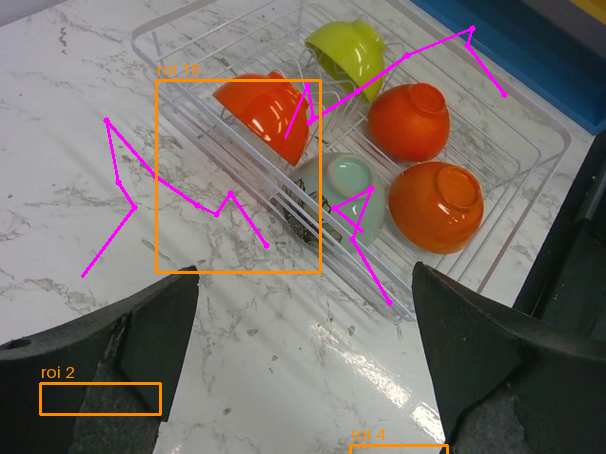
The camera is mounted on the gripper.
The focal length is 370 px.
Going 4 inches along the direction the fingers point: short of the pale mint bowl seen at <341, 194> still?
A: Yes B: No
A
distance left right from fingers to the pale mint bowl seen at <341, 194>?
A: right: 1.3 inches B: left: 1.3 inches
A
